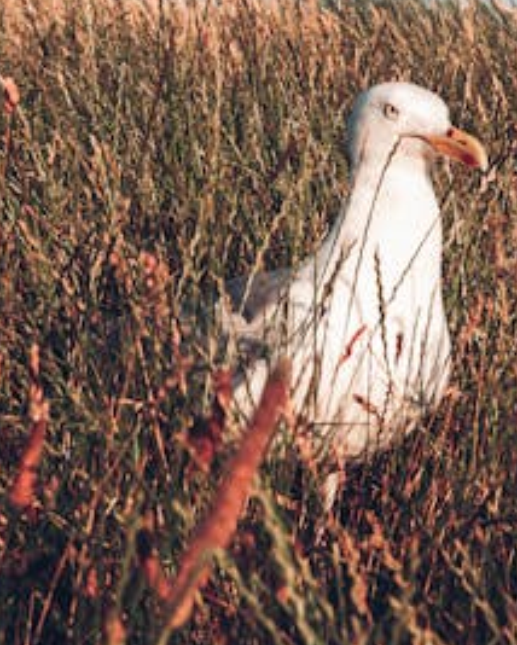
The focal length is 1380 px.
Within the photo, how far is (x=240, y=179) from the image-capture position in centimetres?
388

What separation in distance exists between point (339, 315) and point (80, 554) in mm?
802

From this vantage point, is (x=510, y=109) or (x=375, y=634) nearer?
(x=375, y=634)

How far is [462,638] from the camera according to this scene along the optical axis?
77.7 inches

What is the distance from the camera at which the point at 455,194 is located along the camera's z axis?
373cm

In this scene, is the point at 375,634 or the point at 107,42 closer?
the point at 375,634

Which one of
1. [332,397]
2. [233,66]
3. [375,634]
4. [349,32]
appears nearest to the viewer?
[375,634]

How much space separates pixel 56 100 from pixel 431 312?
238 cm

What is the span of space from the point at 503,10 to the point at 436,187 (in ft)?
13.7

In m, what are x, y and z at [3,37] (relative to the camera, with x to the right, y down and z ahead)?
(-0.94, -1.06, 5.14)

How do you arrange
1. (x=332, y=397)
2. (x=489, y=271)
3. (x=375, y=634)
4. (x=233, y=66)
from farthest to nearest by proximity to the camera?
(x=233, y=66) → (x=489, y=271) → (x=332, y=397) → (x=375, y=634)

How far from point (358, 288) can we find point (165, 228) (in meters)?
1.06

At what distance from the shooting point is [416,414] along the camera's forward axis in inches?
99.2

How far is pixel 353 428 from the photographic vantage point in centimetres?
253

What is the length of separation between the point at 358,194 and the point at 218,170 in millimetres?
1103

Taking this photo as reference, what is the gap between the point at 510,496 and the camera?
2310 millimetres

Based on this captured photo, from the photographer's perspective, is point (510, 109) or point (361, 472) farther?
point (510, 109)

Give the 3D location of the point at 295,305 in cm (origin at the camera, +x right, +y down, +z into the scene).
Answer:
(7, -3, 264)

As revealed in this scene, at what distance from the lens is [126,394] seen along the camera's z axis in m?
2.25

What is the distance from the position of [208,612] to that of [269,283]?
1.01 metres

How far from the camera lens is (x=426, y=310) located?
8.80ft

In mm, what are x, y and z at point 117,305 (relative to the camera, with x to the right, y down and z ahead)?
(-249, -32, 2482)

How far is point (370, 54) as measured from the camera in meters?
5.97
